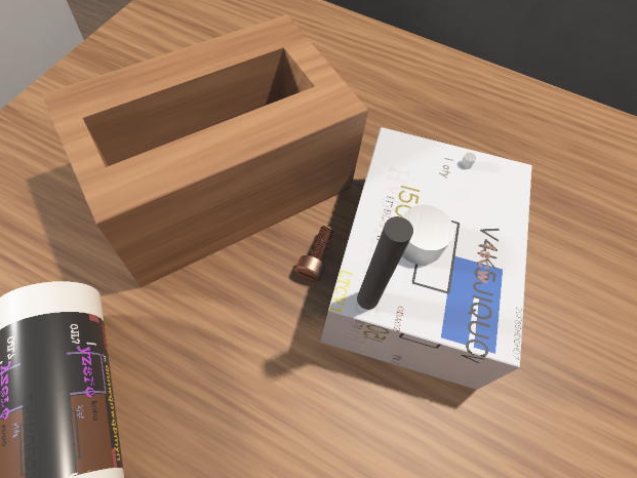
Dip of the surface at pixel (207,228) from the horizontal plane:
90°
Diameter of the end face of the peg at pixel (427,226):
2.4 cm
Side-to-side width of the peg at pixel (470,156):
0.6 cm
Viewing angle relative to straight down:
29°
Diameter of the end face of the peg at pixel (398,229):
0.9 cm
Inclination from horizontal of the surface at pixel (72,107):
0°
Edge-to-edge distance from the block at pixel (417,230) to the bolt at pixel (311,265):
0.8 cm
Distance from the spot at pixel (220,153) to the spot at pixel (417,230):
9.6 cm
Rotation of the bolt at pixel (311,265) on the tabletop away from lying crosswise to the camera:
69°
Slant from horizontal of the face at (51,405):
17°
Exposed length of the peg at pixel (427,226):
1.5 cm
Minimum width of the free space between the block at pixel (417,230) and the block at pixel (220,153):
0.8 cm
